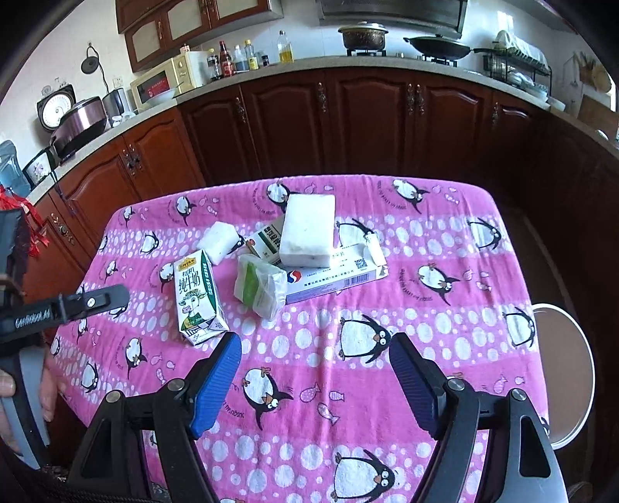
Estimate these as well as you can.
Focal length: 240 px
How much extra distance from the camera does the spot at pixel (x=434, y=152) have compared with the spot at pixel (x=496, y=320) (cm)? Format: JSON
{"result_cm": 76.0}
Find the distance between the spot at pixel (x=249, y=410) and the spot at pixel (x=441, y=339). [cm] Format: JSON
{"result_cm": 20.2}
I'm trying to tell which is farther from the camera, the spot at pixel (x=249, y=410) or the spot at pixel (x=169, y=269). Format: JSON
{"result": "spot at pixel (x=169, y=269)"}
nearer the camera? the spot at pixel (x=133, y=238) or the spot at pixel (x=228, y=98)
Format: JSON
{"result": "spot at pixel (x=133, y=238)"}
